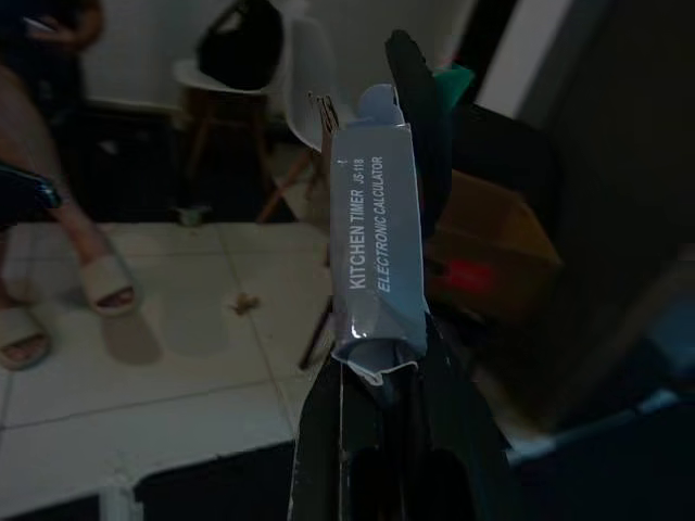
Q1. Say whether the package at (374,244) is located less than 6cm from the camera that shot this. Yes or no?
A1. No.

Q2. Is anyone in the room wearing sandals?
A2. Yes, a person on the left is wearing light-coloured open-toed sandals.

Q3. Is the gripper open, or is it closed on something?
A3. It is closed around a small grey box.

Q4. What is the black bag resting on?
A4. The black bag is on a white chair with wooden legs.

